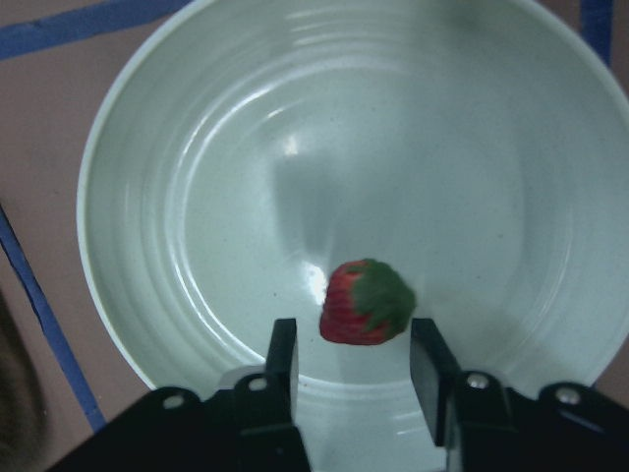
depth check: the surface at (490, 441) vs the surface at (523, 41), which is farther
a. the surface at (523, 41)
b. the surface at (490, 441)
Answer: a
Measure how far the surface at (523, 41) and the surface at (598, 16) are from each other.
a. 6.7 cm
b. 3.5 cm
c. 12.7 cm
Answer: b
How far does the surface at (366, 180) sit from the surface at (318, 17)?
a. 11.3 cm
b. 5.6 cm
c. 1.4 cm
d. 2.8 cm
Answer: b
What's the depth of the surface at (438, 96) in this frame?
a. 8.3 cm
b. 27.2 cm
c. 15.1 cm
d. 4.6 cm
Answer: c
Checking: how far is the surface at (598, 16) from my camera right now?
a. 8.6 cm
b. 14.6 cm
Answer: b
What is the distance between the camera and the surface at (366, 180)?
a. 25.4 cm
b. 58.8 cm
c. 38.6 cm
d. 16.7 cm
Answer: d
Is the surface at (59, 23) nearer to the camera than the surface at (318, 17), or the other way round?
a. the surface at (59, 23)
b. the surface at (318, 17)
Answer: b
